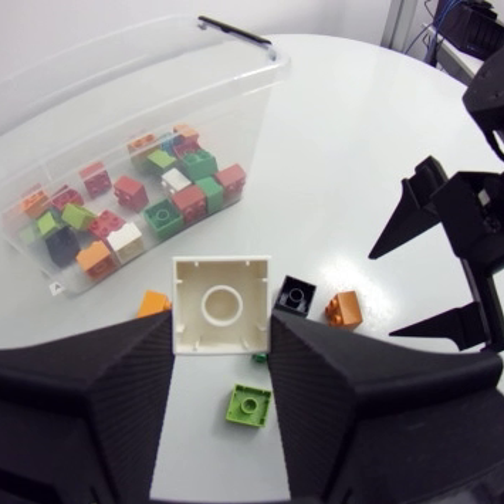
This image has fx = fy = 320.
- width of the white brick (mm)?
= 31
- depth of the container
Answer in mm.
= 304
